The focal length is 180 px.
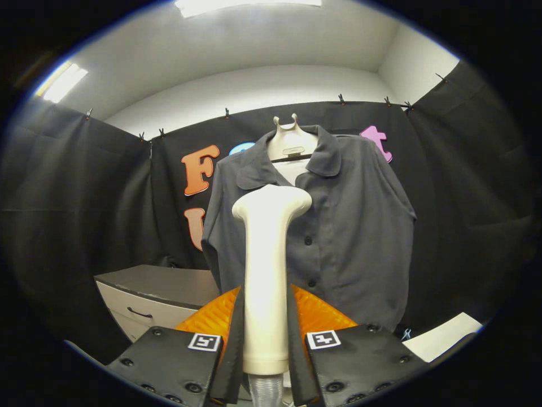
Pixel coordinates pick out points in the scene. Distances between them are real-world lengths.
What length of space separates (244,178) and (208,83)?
74.87 inches

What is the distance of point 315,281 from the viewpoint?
32.3 centimetres

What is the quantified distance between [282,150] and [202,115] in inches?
51.74

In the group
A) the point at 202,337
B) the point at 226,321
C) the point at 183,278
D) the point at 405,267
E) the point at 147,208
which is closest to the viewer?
the point at 202,337

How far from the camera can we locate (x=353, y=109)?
3.270 feet

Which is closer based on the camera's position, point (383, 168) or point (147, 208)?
point (383, 168)

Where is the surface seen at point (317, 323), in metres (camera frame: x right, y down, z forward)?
(0.026, 0.074, 0.077)

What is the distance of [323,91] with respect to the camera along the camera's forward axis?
141.3 centimetres

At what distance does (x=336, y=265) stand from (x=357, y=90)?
6.509 ft

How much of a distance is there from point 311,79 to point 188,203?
1.792 m

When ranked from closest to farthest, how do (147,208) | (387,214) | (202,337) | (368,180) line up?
1. (202,337)
2. (387,214)
3. (368,180)
4. (147,208)

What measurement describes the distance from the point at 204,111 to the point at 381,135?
1417mm

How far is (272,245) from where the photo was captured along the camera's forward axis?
0.135 m

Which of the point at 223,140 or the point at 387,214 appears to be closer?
the point at 387,214

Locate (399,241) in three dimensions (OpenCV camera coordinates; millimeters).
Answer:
(249, 79, 287)

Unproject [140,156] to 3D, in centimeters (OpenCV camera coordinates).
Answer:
(-99.7, -43.0, 111.8)

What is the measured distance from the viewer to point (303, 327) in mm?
75

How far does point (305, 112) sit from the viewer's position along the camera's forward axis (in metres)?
1.057

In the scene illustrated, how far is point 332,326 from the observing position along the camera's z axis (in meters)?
0.073

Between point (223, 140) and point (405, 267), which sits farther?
point (223, 140)

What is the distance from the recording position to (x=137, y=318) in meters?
0.369

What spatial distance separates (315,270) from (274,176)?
231mm

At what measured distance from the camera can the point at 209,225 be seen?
361mm
